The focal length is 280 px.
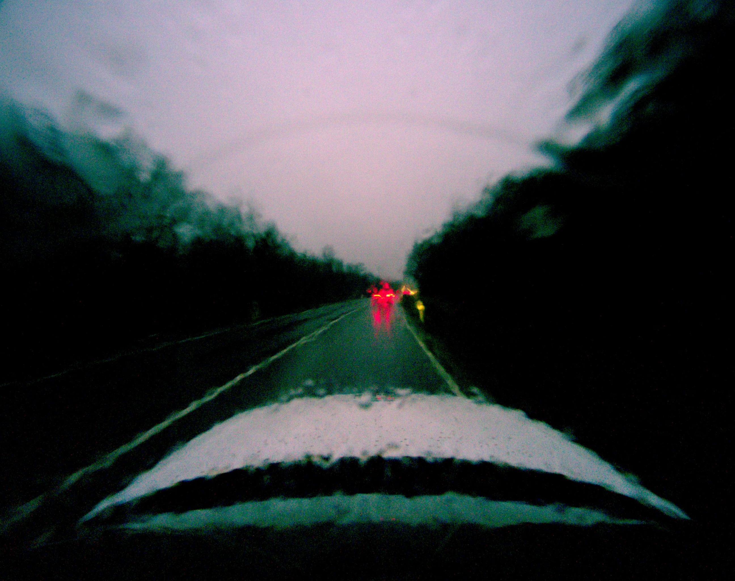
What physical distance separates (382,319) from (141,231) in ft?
71.8

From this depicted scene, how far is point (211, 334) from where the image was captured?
10.2m

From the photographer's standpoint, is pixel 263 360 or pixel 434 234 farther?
pixel 434 234

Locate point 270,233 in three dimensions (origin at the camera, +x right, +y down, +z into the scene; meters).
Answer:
(-12.16, -6.55, 32.78)

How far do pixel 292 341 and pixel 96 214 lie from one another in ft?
38.3

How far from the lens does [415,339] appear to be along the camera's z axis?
8.85 meters

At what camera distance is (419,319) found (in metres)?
14.6

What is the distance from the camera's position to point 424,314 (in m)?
14.8

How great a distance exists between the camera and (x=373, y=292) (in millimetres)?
30070

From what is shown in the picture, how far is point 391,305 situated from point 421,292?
50.8 ft

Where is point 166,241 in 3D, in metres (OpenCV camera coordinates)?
(-18.43, -4.14, 24.57)

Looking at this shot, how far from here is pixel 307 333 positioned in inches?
374

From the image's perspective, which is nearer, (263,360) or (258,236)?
(263,360)

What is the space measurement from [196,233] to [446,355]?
1194 inches

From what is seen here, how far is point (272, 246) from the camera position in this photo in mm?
32146

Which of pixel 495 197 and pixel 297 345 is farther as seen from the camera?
pixel 297 345

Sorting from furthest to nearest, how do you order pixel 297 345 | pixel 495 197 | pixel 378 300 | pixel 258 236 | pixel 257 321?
pixel 258 236 → pixel 378 300 → pixel 257 321 → pixel 297 345 → pixel 495 197

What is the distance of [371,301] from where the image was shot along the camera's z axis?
99.5ft

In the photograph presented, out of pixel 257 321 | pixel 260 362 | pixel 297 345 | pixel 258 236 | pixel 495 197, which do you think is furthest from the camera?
pixel 258 236

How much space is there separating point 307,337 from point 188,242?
19650 mm

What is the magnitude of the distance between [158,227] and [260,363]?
18468mm

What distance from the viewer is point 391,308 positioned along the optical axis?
98.4 feet

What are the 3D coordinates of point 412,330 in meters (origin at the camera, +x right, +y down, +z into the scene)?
(1.53, 1.59, 10.58)
